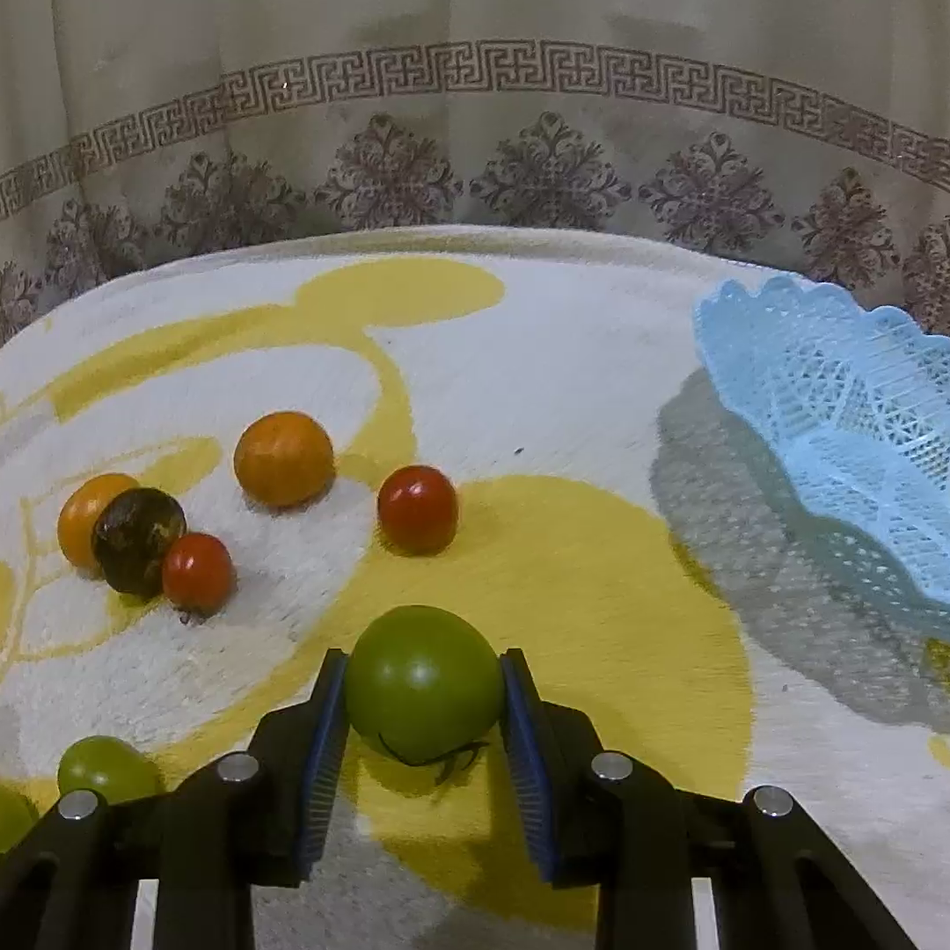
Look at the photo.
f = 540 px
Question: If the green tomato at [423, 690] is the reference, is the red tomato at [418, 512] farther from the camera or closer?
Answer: farther

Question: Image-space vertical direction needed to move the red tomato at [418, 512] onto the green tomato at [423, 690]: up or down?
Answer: down

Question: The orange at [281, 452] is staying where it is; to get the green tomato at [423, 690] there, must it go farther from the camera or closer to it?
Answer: farther

